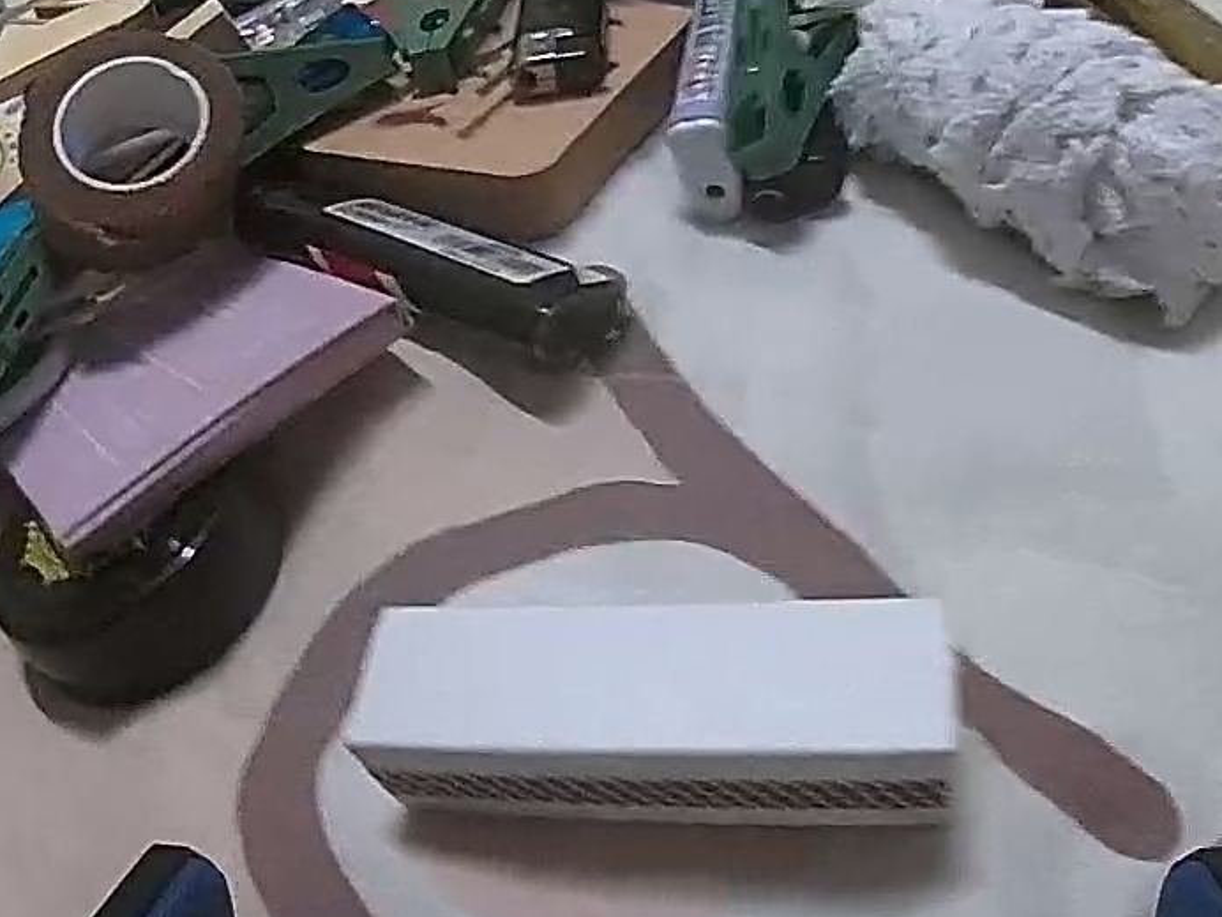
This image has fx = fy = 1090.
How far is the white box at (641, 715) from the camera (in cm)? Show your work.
Real size ≈ 6.5 cm
Edge pixels: (348, 720), (957, 710)
Size in the image = √((957 - 348)² + (720 - 710)²) = 609 px
Distance from the camera = focal length × real size / size in the image = 1090 × 6.5 / 609 = 11.6 cm
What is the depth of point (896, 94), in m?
0.17
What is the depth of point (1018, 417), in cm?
15.6
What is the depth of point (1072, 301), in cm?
16.9
